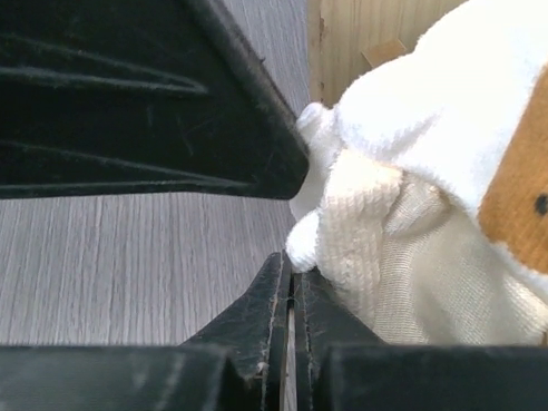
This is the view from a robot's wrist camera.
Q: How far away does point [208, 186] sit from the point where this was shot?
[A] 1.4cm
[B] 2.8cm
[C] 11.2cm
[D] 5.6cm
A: C
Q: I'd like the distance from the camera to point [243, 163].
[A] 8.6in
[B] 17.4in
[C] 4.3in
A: C
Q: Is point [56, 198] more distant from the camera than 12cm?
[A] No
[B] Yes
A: B
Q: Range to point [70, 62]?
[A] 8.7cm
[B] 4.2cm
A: A
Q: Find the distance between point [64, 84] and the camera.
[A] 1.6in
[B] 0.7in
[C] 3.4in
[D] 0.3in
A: C
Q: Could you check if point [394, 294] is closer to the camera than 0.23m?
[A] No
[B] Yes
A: B
